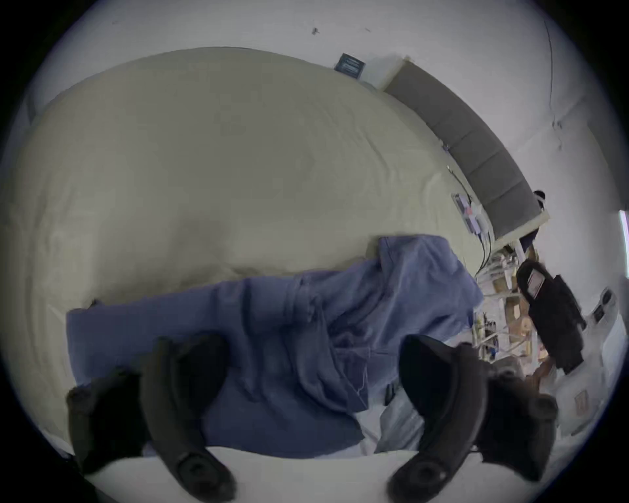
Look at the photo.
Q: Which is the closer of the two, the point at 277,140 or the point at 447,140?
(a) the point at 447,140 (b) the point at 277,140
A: (b) the point at 277,140
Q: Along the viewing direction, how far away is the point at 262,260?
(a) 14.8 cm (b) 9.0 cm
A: (a) 14.8 cm
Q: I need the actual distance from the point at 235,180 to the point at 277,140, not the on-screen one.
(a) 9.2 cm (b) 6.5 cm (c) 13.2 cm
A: (a) 9.2 cm
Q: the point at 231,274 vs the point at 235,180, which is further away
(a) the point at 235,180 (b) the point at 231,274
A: (a) the point at 235,180
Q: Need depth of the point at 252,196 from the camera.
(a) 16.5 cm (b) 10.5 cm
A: (a) 16.5 cm
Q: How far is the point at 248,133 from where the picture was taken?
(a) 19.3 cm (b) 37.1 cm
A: (a) 19.3 cm
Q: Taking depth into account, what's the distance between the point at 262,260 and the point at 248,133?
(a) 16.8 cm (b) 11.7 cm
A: (a) 16.8 cm
